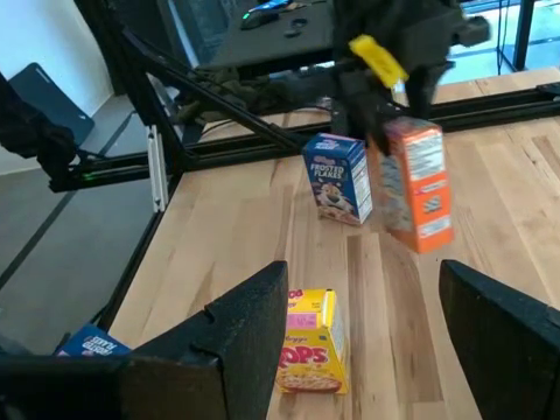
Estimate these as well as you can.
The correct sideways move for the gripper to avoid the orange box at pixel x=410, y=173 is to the left.
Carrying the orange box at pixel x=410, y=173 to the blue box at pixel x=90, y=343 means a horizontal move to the left in the frame.
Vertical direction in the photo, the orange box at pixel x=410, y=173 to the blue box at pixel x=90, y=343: down.
